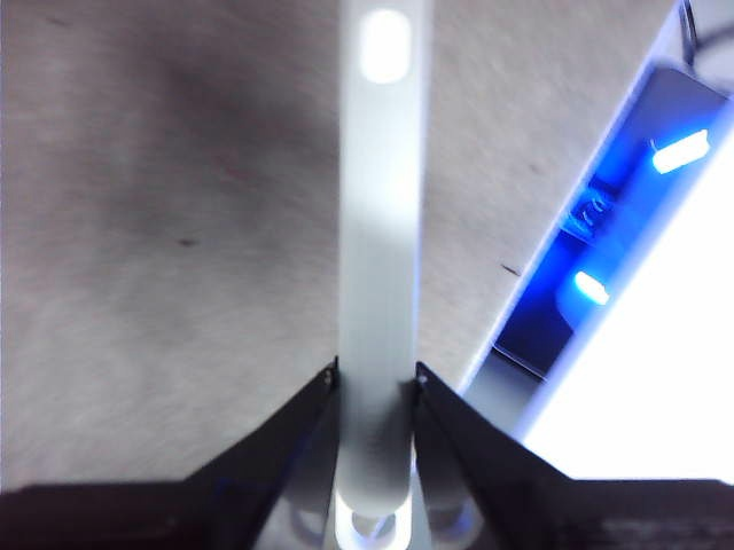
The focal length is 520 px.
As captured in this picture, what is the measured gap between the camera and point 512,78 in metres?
0.236

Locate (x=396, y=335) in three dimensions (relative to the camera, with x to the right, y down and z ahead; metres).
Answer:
(0.005, 0.013, 0.113)

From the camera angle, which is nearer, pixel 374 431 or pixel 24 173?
pixel 374 431

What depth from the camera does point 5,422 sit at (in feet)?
0.934

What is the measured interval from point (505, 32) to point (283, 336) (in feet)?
0.579

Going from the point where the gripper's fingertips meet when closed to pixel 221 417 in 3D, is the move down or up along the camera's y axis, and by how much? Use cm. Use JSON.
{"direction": "down", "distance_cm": 4.7}

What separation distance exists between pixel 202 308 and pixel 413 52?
0.643 feet

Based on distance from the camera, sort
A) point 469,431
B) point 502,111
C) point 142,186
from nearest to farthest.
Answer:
point 469,431 < point 502,111 < point 142,186

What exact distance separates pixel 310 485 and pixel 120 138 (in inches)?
8.73

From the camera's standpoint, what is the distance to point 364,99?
106 mm

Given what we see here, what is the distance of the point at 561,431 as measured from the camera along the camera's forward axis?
26.2cm

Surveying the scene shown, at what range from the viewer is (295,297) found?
10.21 inches

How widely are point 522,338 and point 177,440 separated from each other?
2.422 feet

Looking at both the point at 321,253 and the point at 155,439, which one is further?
the point at 155,439

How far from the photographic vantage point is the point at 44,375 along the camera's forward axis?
278 millimetres

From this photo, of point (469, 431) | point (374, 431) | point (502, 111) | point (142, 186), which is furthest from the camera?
point (142, 186)

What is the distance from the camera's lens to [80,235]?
265 millimetres

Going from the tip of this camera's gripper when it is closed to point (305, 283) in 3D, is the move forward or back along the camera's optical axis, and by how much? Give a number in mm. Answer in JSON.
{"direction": "forward", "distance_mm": 125}

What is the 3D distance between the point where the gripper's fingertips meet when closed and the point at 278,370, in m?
0.143

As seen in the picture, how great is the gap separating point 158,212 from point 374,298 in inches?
7.34

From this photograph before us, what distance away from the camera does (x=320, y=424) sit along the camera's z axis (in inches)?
4.02

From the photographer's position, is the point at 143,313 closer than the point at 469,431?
No

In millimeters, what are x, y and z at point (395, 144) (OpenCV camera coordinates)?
(4, -27, 107)

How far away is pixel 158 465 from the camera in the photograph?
0.913 feet

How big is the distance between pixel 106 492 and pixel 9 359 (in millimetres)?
279

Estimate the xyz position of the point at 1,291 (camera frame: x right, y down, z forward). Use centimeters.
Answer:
(-19.6, 0.8, 27.4)

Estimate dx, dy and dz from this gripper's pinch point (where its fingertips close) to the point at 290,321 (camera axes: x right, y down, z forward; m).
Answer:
(-0.042, -0.004, 0.129)
